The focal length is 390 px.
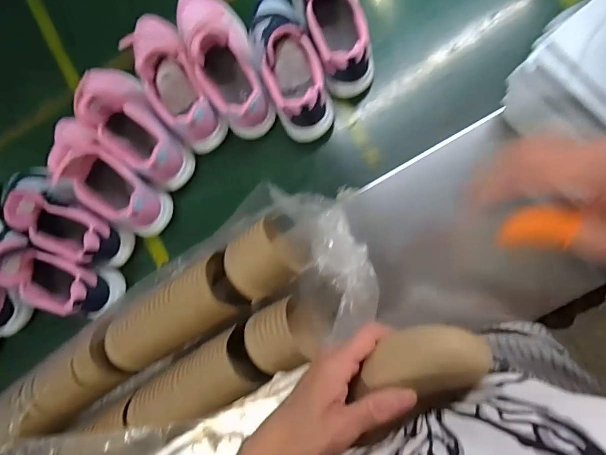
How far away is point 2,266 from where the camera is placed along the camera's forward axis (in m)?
0.533

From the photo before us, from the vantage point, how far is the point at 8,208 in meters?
0.520

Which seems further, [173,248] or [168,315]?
[173,248]

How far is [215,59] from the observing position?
0.570 m

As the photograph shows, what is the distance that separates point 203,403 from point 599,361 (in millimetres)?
1228

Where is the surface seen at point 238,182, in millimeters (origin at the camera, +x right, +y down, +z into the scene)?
(-103, -71, 617)

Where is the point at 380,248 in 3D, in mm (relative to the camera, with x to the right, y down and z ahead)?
(112, 30, 558)

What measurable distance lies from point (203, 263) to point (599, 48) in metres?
0.468

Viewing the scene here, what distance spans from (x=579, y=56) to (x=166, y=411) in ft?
1.858

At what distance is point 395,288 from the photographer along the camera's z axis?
55.9 centimetres

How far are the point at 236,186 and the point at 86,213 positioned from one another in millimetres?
218

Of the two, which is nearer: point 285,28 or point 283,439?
point 283,439

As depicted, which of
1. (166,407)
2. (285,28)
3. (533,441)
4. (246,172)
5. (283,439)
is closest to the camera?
(533,441)

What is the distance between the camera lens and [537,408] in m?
0.211

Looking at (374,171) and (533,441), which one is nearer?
(533,441)

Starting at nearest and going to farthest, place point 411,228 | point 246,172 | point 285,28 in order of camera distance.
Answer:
point 285,28 → point 411,228 → point 246,172

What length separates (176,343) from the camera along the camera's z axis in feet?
1.440

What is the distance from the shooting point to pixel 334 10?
57.6 cm

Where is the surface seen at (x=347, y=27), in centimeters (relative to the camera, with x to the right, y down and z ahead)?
(6.7, -30.1, 58.3)

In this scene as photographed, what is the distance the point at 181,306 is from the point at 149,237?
0.224 metres

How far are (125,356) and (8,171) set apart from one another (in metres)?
0.435

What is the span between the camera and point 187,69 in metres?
0.544

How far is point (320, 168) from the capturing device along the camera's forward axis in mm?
600
